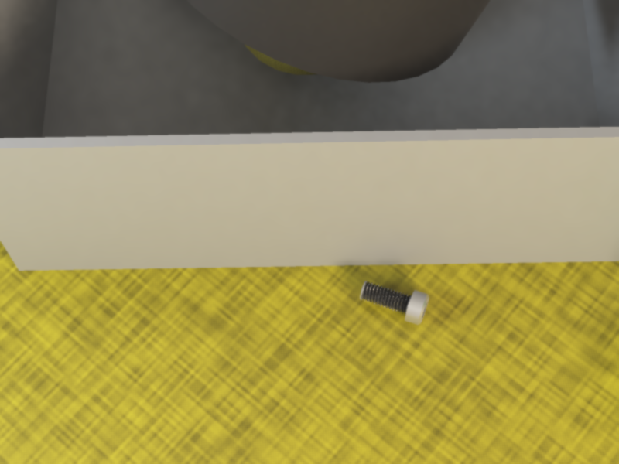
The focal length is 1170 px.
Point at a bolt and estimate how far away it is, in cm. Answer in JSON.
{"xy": [397, 301], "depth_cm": 55.6}
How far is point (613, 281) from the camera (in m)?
0.570
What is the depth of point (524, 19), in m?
0.636
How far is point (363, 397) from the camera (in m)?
0.548
